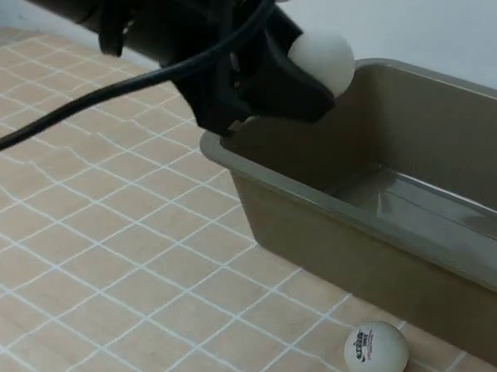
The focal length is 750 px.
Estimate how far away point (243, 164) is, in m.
0.514
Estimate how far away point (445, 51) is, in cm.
63.0
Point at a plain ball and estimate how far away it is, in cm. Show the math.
Position in the image: (375, 347)
Edges: (348, 366), (405, 338)
Size in the image = √((405 - 348)² + (366 - 338)²) = 64 px
Actual size ≈ 3.9 cm
Depth = focal length × actual size / size in the image = 750 × 3.9 / 64 = 45.7 cm
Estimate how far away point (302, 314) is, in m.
0.530
